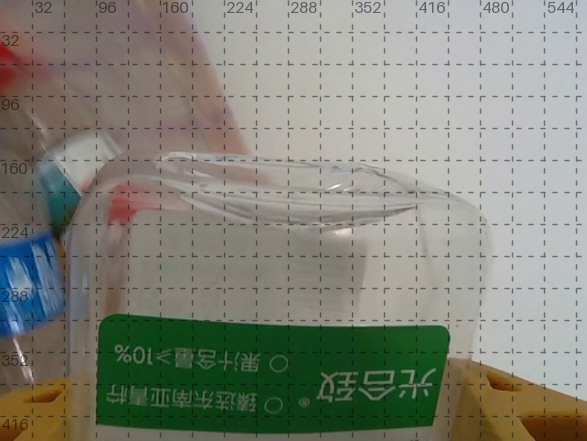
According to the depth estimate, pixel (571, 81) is 0.435 m from the camera.
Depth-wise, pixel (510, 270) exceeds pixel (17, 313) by 0.325 m.
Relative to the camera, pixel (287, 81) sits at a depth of 0.529 m.
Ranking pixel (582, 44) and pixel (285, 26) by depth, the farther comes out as pixel (285, 26).
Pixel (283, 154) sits 0.571 m from the camera.
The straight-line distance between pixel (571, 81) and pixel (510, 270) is 0.202 m.
